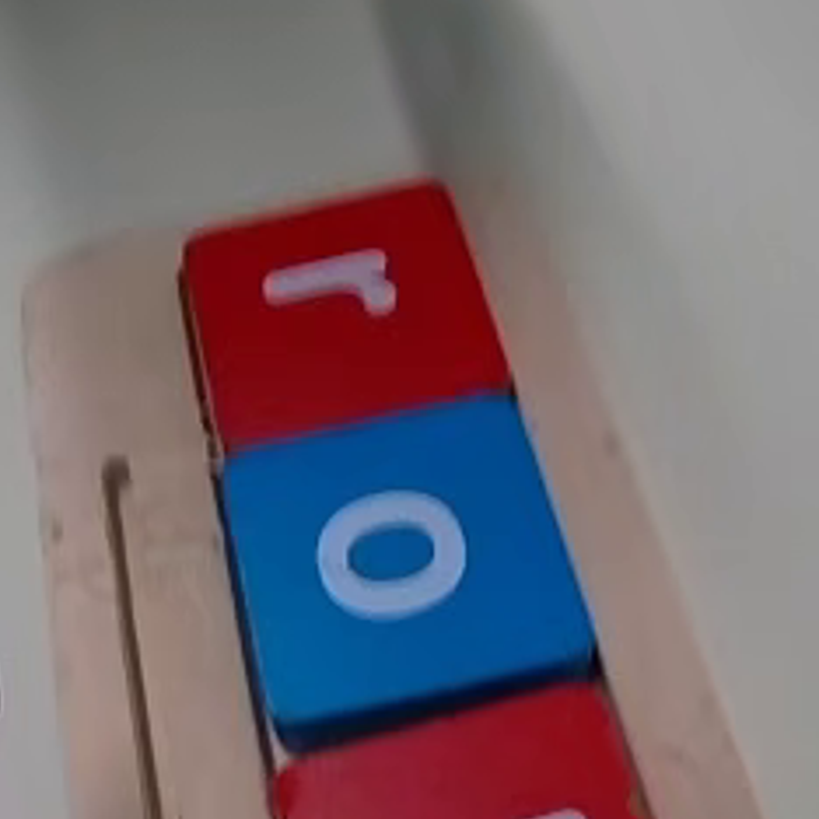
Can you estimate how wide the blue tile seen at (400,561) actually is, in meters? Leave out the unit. 0.031
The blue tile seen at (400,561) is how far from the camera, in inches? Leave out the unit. 5.2
